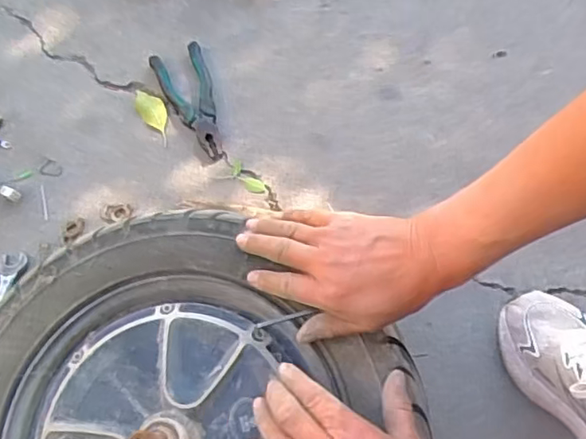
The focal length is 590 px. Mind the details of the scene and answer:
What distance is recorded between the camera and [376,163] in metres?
0.75

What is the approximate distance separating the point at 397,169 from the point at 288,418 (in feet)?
1.37

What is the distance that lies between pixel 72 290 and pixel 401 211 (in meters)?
0.40

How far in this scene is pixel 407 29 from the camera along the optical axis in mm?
846

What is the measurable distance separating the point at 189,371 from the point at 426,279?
0.20 m

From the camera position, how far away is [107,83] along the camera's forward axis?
81.8 cm

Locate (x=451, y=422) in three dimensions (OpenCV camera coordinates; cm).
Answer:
(16.7, 21.4, 61.8)

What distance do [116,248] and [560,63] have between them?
0.65m

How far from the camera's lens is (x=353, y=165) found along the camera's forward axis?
0.75 meters

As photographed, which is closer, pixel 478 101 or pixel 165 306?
pixel 165 306

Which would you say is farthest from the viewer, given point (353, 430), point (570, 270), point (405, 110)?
point (405, 110)

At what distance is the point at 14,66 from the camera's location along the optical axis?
839 mm

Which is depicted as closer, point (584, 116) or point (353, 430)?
point (584, 116)

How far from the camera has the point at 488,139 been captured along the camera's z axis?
759mm

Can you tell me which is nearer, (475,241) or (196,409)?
(475,241)

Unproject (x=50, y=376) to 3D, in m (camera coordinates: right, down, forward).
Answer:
(-0.201, 0.130, 0.487)

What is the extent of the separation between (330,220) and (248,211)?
6.42 inches

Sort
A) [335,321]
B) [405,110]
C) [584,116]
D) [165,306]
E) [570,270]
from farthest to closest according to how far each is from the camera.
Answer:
[405,110], [570,270], [165,306], [335,321], [584,116]

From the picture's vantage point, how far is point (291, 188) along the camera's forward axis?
0.74 meters

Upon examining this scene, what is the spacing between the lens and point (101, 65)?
0.83m

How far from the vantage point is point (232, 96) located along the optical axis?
796mm

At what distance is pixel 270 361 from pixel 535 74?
575 millimetres

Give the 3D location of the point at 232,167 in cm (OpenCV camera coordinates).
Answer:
(-7.8, -6.7, 75.2)
